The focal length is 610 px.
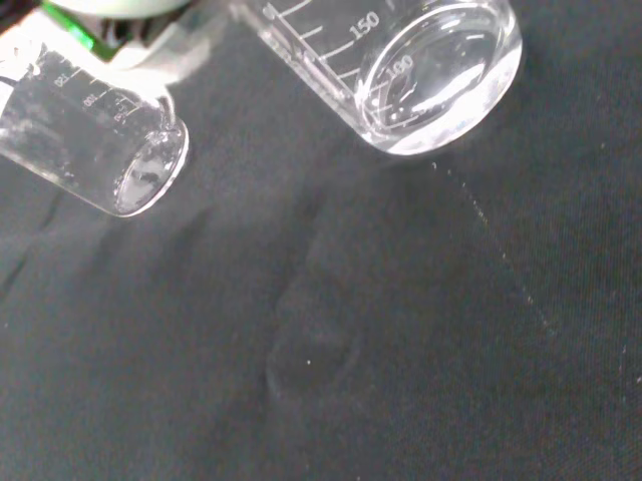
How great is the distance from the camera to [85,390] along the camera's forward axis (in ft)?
0.869

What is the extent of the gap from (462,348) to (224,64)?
23.2 centimetres

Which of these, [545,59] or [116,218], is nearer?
[545,59]

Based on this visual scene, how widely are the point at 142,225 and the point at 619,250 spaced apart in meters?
0.224

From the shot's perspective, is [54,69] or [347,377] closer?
[347,377]

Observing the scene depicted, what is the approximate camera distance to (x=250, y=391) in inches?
7.98

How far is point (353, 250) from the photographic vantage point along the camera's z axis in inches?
8.02

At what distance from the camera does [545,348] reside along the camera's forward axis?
0.148 meters

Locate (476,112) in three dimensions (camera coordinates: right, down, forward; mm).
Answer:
(48, -41, 193)

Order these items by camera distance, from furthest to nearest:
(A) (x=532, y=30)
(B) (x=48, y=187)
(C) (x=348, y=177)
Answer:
(B) (x=48, y=187) > (C) (x=348, y=177) > (A) (x=532, y=30)

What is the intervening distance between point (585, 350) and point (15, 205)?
405 millimetres

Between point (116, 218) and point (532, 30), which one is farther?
point (116, 218)

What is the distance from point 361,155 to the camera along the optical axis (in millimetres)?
224

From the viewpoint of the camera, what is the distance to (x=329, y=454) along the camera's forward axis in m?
0.172

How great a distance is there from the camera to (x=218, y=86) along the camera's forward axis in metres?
0.327

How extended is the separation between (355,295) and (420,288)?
24mm

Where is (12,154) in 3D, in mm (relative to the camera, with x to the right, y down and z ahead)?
(-138, -39, 275)

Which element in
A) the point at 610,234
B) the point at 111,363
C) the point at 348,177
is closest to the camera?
the point at 610,234

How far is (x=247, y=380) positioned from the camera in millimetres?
206

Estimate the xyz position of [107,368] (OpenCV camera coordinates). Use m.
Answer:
(-0.092, 0.054, 0.262)

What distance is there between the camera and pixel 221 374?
21.5 cm

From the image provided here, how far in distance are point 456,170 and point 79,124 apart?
18.0 centimetres

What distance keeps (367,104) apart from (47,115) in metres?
0.158
